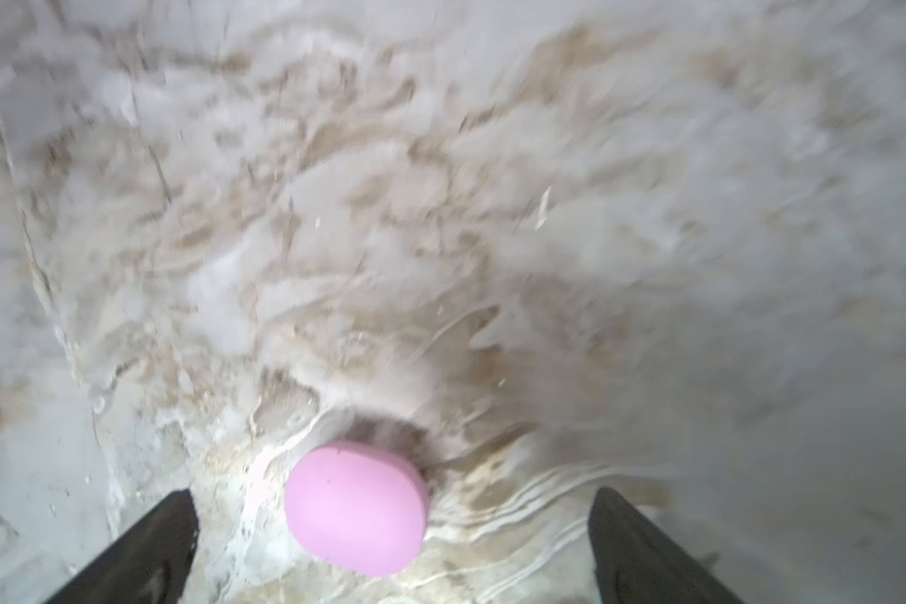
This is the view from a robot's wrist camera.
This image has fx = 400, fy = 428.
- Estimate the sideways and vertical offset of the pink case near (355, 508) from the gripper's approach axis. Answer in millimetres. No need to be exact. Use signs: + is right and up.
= (-17, -64)
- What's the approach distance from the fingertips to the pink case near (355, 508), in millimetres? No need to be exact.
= 47
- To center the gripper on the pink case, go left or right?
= left
